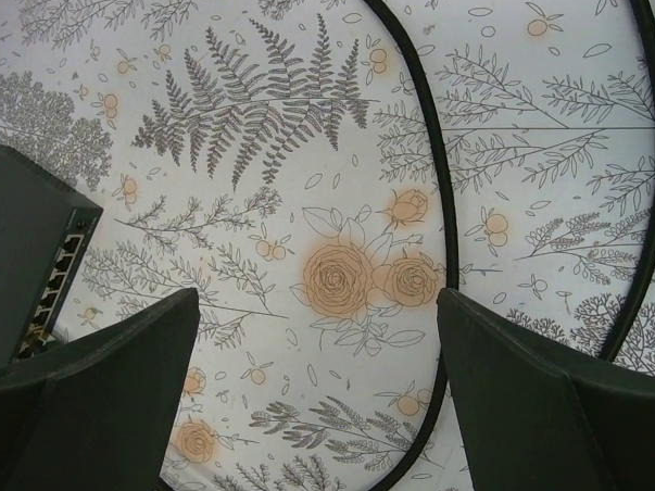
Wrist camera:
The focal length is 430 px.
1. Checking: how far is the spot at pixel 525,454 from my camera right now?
The camera is 85 mm from the spot at pixel 525,454.
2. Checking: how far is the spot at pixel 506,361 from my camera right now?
The camera is 94 mm from the spot at pixel 506,361.
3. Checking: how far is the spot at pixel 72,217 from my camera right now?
The camera is 266 mm from the spot at pixel 72,217.
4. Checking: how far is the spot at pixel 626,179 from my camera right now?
The camera is 198 mm from the spot at pixel 626,179.
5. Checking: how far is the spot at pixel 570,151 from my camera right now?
The camera is 205 mm from the spot at pixel 570,151.
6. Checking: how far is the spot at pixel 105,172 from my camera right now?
The camera is 286 mm from the spot at pixel 105,172.
